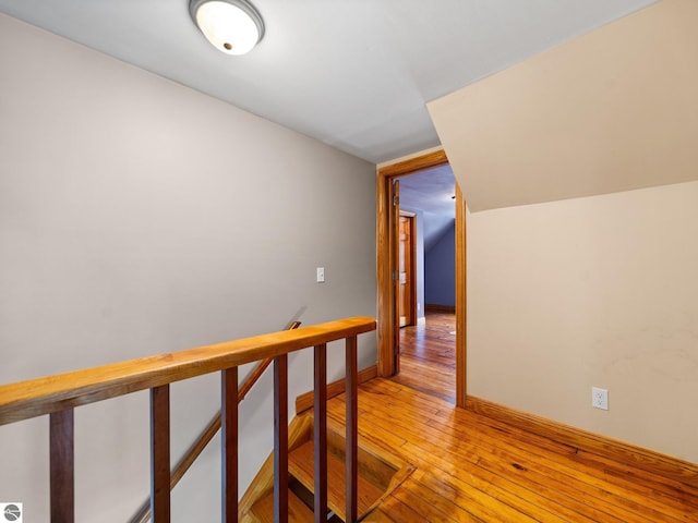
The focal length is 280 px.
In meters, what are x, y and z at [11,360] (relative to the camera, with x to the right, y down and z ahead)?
(-1.38, 0.40, 1.15)

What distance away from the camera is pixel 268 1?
1.09 meters

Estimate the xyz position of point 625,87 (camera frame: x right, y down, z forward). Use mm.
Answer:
(1257, -791, 1279)

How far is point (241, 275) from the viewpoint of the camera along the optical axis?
1847 millimetres

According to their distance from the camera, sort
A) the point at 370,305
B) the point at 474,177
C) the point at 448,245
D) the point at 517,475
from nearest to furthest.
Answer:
the point at 517,475 < the point at 474,177 < the point at 370,305 < the point at 448,245

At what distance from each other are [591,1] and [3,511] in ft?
10.1

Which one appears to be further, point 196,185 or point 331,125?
point 331,125

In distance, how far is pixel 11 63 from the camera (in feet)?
3.80

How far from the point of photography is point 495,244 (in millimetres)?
2043

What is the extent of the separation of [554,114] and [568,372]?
4.97 feet

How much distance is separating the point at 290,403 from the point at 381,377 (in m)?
1.02

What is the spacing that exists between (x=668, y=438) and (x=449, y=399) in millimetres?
1211

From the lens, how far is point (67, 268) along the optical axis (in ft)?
4.18

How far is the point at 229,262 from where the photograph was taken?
179cm

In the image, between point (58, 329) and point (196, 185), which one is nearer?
point (58, 329)

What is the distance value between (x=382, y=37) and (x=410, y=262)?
13.2ft

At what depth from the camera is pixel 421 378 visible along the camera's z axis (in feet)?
9.01

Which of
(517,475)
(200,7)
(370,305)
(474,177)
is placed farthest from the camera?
(370,305)

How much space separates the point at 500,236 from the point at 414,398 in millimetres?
1455

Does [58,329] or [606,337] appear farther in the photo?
[606,337]

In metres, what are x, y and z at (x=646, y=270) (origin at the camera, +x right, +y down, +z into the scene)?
(1.62, 0.05, 1.53)

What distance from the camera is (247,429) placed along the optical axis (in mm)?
1861

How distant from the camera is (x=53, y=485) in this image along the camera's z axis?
52 cm
